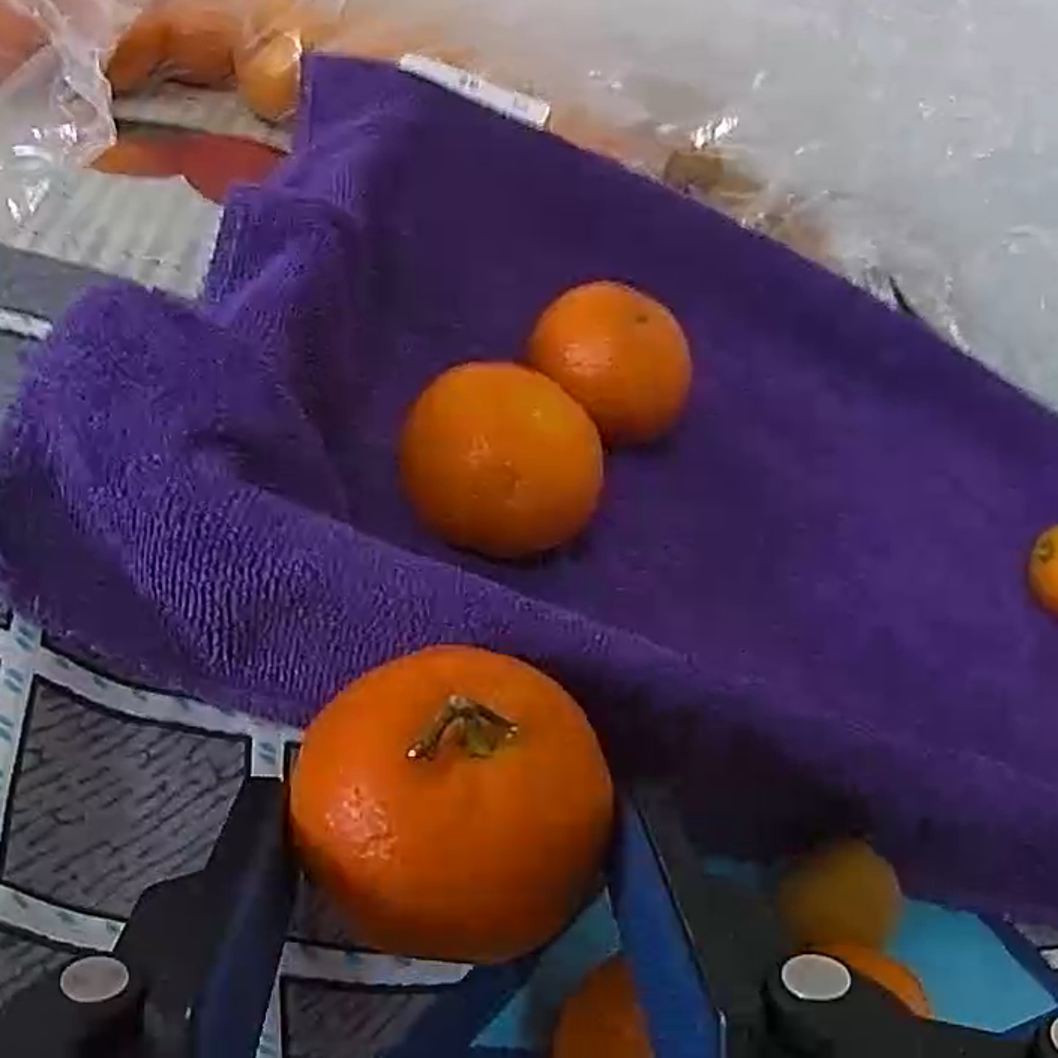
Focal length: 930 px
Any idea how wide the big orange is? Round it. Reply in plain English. 4cm, roughly.
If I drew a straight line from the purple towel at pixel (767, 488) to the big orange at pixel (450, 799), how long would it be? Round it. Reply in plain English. Around 17cm.
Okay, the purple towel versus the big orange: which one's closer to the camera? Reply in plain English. Going with the big orange.
